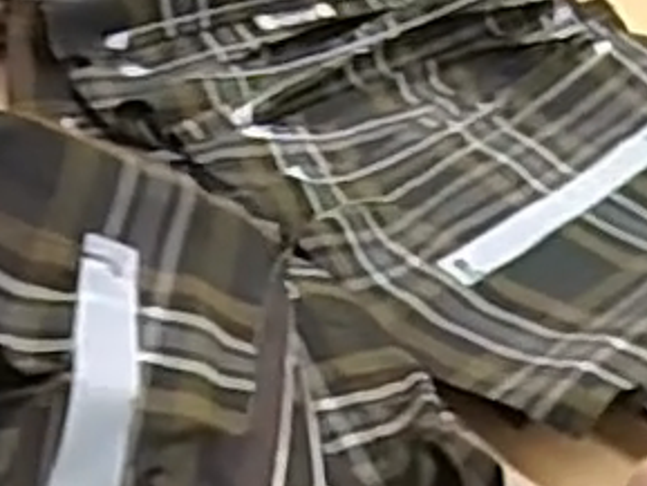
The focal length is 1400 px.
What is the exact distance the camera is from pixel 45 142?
60.9 centimetres

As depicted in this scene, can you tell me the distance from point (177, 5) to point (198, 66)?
0.181 feet

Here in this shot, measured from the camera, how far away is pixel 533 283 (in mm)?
779

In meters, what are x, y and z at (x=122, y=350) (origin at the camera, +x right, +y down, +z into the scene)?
(-0.077, 0.041, 0.547)

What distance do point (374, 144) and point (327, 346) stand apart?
25.3 centimetres

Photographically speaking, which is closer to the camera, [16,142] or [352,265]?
[16,142]

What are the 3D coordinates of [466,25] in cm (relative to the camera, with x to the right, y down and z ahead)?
(10.5, -15.9, 101.4)

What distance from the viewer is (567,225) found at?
81.7 centimetres

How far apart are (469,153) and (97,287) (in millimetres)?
338

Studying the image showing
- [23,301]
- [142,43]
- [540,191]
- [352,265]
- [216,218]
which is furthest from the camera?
[142,43]

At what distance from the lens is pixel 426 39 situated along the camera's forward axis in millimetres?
1000

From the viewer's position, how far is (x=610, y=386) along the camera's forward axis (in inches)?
25.80

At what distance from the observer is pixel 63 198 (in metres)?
0.608

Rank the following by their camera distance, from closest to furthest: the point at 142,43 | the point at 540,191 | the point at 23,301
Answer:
the point at 23,301 → the point at 540,191 → the point at 142,43

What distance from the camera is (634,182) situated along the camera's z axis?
85.4 centimetres

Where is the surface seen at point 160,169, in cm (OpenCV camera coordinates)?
(-7.4, -3.4, 64.7)

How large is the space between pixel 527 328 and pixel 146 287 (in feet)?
0.722

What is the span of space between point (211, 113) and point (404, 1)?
0.223 m

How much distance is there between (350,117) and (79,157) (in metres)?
0.309

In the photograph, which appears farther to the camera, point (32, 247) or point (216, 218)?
point (216, 218)

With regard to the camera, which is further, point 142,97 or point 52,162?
point 142,97

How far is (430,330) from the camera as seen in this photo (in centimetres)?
73.3

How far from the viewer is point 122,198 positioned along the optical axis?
62.3 centimetres
